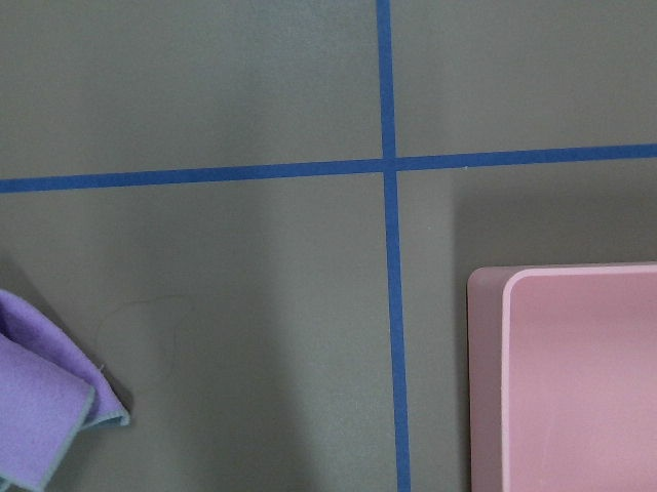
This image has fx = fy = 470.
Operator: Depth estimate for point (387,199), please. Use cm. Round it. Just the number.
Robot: 36
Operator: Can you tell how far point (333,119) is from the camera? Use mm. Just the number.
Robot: 354
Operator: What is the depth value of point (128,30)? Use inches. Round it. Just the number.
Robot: 14
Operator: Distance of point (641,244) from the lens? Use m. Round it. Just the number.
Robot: 0.36
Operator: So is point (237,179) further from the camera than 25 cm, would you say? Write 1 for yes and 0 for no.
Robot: 1
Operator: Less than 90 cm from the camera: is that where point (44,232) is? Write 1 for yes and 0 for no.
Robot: 1
